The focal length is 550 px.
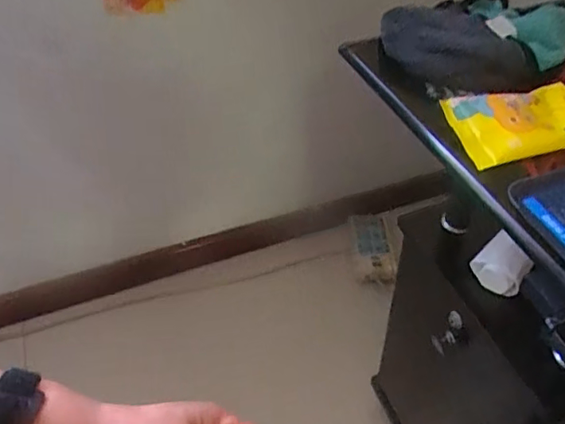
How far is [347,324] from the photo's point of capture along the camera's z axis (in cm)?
122.0

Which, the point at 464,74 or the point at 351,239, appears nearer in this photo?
the point at 464,74

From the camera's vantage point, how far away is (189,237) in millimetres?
1224

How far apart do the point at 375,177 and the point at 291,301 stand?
1.268 ft

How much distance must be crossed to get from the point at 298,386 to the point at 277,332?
0.420ft

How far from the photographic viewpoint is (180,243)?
4.026 ft

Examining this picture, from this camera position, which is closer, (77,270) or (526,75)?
(526,75)

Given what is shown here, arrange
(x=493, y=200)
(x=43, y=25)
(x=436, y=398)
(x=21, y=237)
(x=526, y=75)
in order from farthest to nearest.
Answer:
(x=21, y=237) → (x=436, y=398) → (x=43, y=25) → (x=526, y=75) → (x=493, y=200)

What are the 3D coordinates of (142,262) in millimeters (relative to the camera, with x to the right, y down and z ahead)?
(-310, 111, 1248)

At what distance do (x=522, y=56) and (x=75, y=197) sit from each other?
2.967 feet

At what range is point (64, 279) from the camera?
1.203 metres

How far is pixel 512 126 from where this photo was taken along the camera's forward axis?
41.7 cm

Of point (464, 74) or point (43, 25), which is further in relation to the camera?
point (43, 25)

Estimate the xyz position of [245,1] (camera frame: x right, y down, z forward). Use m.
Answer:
(-0.041, -0.237, 0.622)

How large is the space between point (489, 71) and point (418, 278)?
0.348 metres

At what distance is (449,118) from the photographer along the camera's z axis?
0.439 metres

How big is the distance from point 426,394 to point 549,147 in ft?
1.750

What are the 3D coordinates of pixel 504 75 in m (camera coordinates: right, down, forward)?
(0.198, -0.121, 0.479)

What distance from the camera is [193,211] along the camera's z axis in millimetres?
1191

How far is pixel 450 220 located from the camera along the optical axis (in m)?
0.673

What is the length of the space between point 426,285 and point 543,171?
1.234ft

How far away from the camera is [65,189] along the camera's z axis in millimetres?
1103

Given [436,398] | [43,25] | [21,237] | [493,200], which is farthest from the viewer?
[21,237]
